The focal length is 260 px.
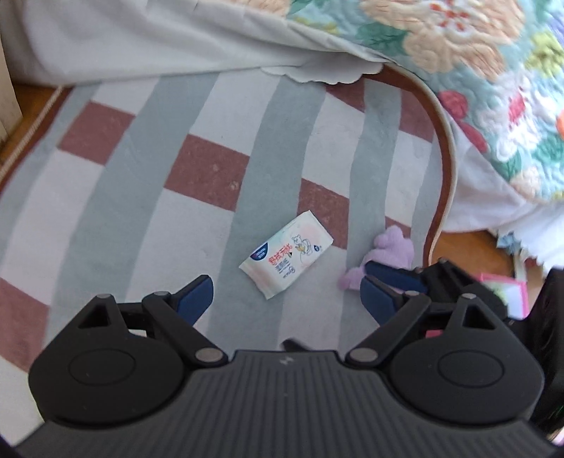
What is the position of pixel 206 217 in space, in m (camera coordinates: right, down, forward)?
(-0.071, 0.000, 0.231)

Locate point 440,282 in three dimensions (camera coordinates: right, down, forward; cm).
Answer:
(12.2, 5.1, 17.7)

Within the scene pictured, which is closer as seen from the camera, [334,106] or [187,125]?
[187,125]

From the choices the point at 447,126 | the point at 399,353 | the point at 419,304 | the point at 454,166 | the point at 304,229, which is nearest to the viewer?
the point at 399,353

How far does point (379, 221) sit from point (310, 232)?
13.2 centimetres

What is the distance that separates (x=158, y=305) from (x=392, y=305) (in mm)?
92

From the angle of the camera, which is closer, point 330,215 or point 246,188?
point 246,188

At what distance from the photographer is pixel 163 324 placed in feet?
0.235

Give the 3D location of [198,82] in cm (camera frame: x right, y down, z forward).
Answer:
(-9.9, -15.6, 26.3)

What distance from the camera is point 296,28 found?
0.775 feet

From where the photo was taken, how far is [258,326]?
215 mm

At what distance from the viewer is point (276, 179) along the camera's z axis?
28.1 cm

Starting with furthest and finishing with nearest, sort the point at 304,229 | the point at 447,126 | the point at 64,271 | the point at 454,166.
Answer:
the point at 454,166 > the point at 447,126 > the point at 304,229 > the point at 64,271

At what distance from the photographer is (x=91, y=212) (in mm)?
182

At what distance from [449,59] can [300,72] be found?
0.184 metres

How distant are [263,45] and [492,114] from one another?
284 millimetres

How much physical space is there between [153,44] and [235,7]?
0.095 metres

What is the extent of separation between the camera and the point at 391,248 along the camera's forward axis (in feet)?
0.923

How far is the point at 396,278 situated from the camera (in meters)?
0.194

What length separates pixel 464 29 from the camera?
0.159m

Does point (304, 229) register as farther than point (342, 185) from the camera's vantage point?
No

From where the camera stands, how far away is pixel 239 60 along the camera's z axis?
0.867ft

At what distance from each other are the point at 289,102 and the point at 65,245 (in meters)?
0.288
